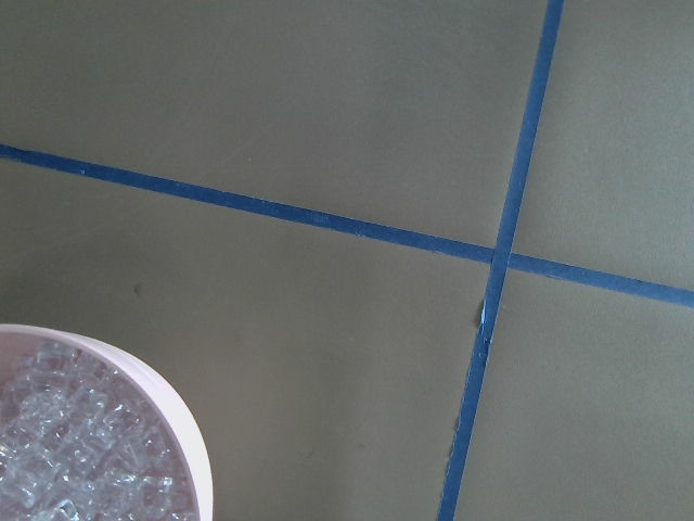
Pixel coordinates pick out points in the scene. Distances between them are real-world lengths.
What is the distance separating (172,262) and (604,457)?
312mm

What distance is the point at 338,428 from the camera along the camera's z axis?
331 millimetres

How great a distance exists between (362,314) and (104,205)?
192 millimetres

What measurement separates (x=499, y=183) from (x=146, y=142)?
9.48 inches

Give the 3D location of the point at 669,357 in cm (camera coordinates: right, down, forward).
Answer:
(20.8, 6.4, 32.4)

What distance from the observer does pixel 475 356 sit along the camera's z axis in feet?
1.080

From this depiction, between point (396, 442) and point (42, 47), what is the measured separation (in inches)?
14.39

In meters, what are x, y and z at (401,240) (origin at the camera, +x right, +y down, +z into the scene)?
(0.036, -0.012, 0.334)

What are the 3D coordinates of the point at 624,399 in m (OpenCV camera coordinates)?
(0.178, 0.091, 0.324)

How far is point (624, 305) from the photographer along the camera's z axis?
326 millimetres

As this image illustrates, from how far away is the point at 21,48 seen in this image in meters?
0.352

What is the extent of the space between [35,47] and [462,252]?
0.330m

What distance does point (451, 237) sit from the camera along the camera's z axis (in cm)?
33.3

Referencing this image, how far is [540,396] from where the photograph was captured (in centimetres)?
32.6

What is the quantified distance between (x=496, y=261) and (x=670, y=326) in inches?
4.71

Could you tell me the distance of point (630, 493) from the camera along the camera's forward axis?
322mm

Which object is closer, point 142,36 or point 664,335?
point 664,335

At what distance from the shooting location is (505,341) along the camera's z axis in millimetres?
329

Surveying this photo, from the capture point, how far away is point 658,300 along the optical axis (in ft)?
1.068
